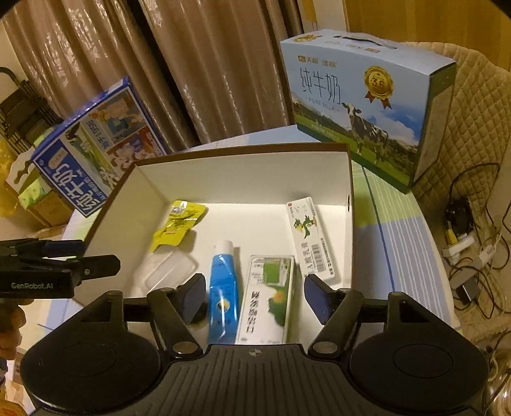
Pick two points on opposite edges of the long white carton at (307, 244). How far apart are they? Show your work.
True size ≈ 3.9 cm
Edges: (295, 248), (325, 240)
Size in the image = √((325 − 295)² + (248 − 240)²) = 31 px
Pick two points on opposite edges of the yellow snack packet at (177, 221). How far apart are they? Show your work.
True size ≈ 11.7 cm
Edges: (151, 252), (194, 202)
Size in the image = √((194 − 151)² + (252 − 202)²) = 66 px
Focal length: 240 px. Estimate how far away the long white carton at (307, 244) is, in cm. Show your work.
Depth = focal length × true size ÷ size in the image = 240 × 3.9 ÷ 31 = 30.2 cm
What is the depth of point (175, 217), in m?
0.40
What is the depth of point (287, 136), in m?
0.48
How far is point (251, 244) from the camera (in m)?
0.35
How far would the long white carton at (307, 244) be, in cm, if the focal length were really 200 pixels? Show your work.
Depth = focal length × true size ÷ size in the image = 200 × 3.9 ÷ 31 = 25.2 cm
